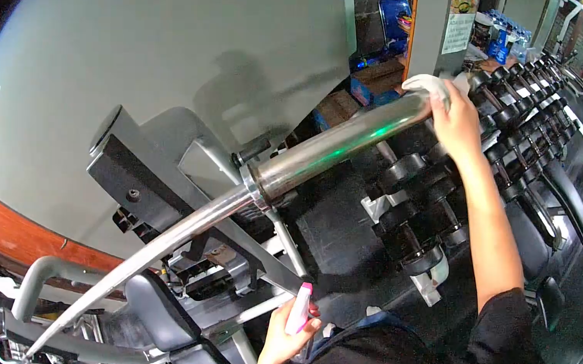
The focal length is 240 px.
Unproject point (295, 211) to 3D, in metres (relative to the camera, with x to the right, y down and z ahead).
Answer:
(0.031, 0.204, 1.635)

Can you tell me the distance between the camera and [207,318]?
53.86 inches

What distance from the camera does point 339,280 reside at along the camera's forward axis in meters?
1.334

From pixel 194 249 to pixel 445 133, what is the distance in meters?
0.383

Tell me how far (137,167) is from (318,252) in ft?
4.332

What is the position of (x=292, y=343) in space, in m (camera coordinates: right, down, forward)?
(-0.005, 0.255, 0.316)

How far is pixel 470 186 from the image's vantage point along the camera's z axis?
0.911 ft

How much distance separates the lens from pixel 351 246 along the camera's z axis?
4.505 feet

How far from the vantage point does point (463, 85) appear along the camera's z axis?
29.6 cm

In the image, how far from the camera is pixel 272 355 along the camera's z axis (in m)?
0.316

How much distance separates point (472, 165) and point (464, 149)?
27 mm

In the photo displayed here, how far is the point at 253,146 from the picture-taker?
3.350ft

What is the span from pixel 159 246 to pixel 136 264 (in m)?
0.059

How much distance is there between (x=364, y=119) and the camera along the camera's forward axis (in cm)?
30.2

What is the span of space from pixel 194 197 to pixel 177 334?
2.399 feet

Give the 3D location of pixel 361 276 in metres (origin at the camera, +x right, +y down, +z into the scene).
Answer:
(0.406, 0.553, 1.277)

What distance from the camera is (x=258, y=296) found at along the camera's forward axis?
4.383 ft

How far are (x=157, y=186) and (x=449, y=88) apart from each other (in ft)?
1.377
